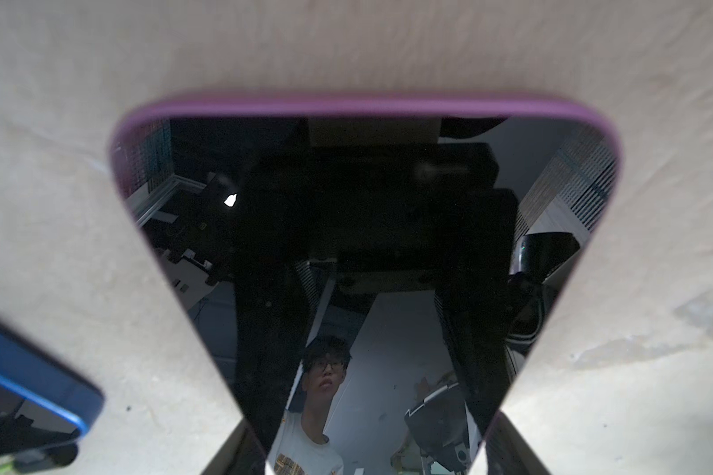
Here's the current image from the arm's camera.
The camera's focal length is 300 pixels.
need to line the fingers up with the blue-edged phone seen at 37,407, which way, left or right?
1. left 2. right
1.
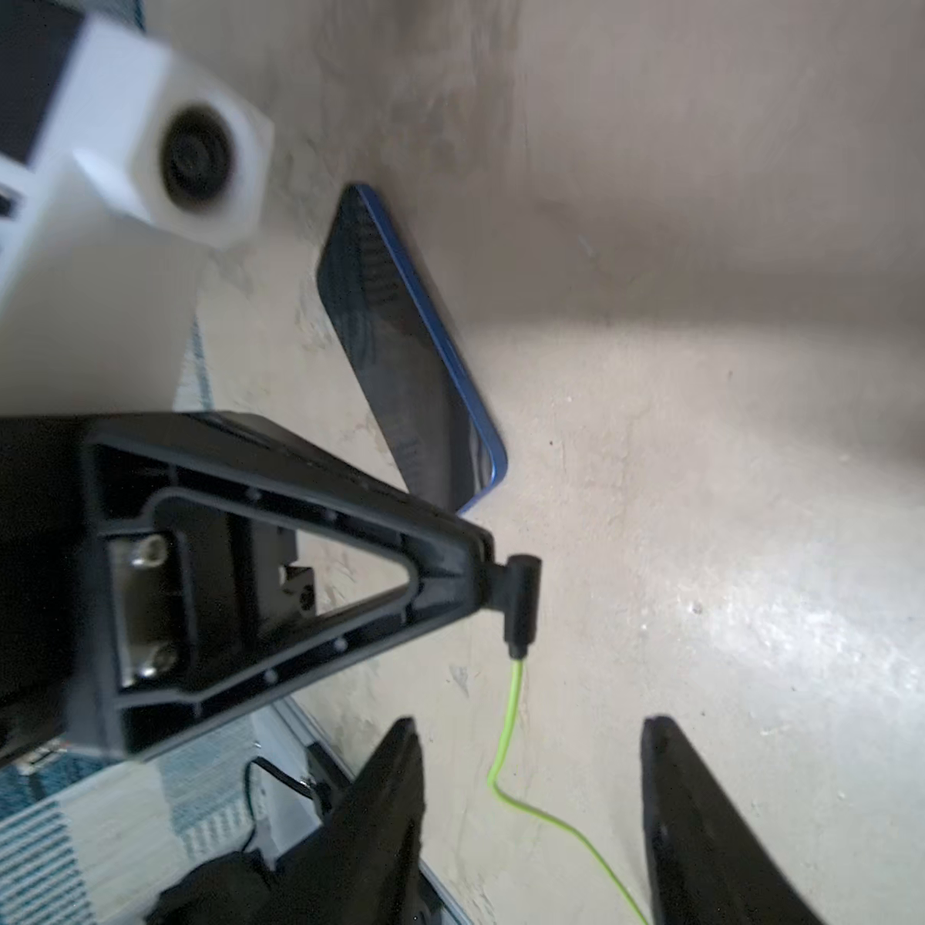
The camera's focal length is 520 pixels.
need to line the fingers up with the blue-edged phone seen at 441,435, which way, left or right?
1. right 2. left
2.
